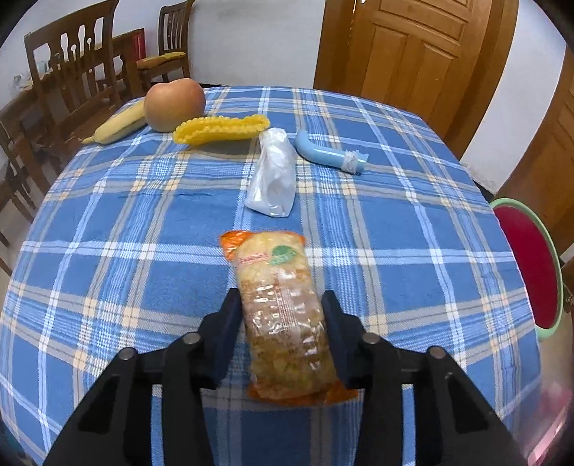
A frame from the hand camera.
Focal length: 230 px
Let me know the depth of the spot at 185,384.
about 52 millimeters
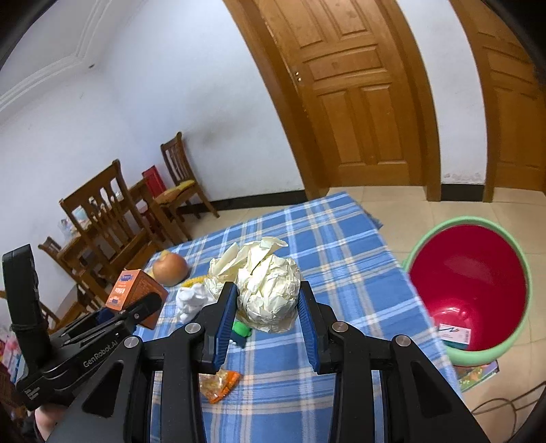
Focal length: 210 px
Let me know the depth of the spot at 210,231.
about 1886 millimeters
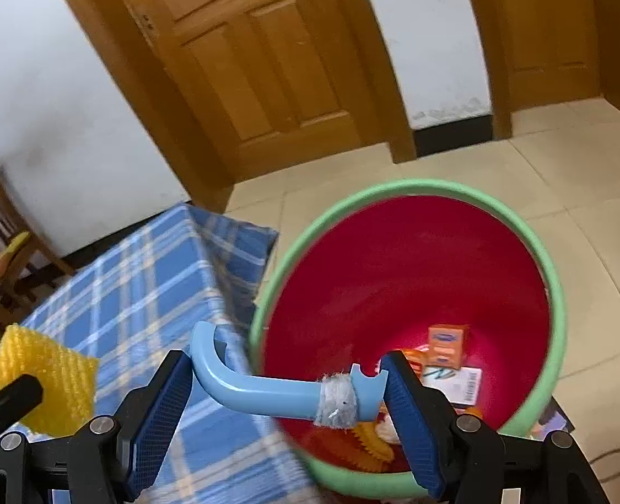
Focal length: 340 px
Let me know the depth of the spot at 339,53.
about 1201 millimeters
